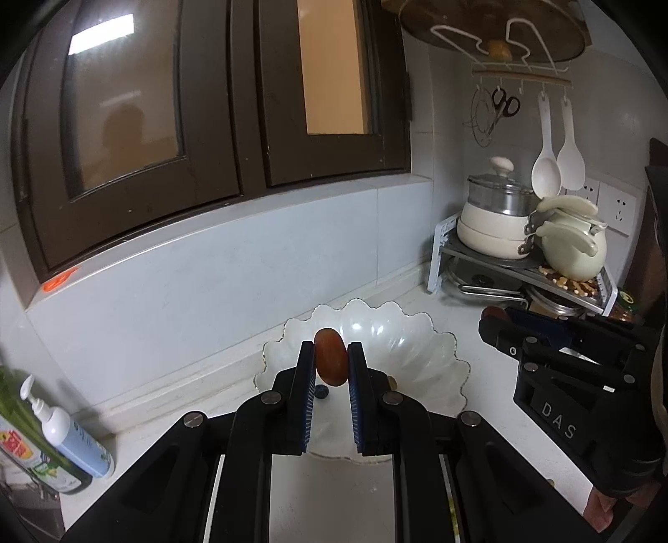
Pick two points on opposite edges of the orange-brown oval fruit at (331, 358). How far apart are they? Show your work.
Actual size ≈ 2.9 cm
Endpoints: (328, 328), (334, 387)
Size in pixels = √((334 - 328)² + (387 - 328)²) = 59 px
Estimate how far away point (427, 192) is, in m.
0.52
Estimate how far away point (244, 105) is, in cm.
29.5
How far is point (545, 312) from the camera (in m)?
0.36
